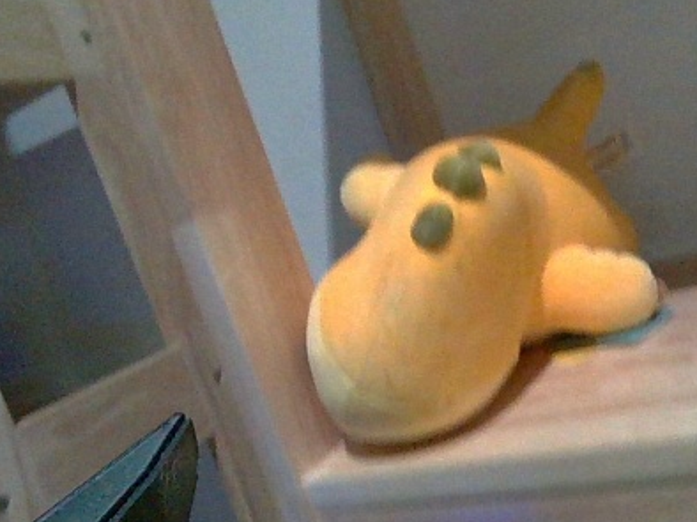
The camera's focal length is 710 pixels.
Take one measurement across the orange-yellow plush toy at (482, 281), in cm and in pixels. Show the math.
Physical span ≈ 10.7 cm
Edges: (423, 151), (518, 358)
Span in pixels = √((518 − 423)² + (358 − 151)²) = 228 px
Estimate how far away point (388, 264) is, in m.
0.296
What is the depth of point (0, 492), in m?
0.467
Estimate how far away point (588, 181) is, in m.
0.408
